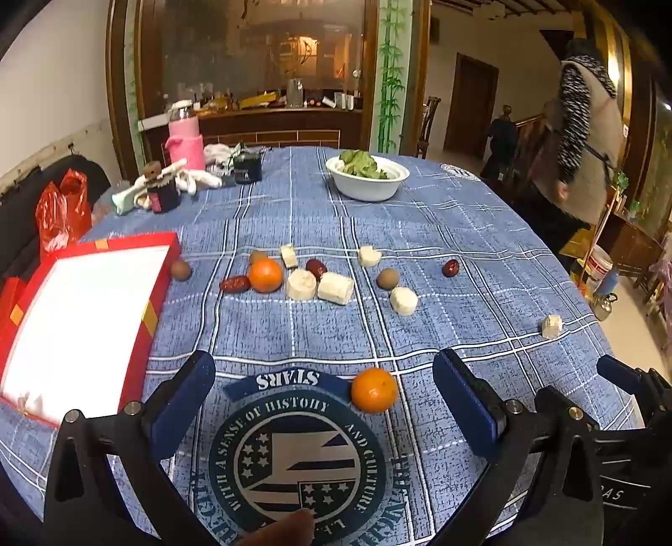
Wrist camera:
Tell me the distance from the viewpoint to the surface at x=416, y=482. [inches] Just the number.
4.9
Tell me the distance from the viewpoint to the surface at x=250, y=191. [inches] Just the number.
16.9
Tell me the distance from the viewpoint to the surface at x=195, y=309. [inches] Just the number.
9.0
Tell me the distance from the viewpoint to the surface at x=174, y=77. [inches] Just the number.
38.6
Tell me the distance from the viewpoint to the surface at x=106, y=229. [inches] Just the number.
13.2
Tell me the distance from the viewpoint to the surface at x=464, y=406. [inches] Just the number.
2.9
